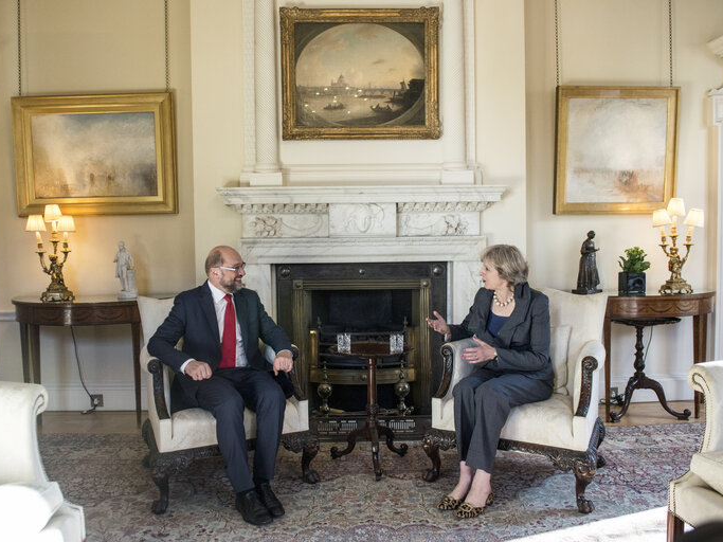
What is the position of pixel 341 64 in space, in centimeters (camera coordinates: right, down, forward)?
(-15, -150, 458)

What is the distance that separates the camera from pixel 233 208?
4.46 metres

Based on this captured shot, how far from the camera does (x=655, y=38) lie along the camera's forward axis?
508 centimetres

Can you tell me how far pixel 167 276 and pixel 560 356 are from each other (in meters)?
3.07

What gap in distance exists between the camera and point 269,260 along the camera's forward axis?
4.49m

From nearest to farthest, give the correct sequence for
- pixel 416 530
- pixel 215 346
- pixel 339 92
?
pixel 416 530 → pixel 215 346 → pixel 339 92

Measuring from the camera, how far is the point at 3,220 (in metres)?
4.97

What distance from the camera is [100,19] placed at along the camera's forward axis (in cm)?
493

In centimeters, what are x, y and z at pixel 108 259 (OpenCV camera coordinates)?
(-201, -9, 501)

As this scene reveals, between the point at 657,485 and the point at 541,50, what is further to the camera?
the point at 541,50

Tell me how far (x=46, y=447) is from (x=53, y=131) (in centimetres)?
238

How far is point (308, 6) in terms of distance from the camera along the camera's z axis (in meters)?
4.53

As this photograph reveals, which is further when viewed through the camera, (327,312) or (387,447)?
(327,312)

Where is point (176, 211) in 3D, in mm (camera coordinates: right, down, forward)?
(-1458, -471, 4970)

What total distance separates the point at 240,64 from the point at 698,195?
12.3ft

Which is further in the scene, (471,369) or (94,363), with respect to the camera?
(94,363)

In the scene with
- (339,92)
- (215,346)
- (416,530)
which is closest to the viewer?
(416,530)

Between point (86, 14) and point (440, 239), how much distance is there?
10.7ft

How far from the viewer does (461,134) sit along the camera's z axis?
14.9 feet

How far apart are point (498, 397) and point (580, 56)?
3230mm

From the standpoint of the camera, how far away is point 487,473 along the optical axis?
120 inches

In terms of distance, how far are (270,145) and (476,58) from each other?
5.28 feet

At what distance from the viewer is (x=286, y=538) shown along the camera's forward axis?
2814 mm
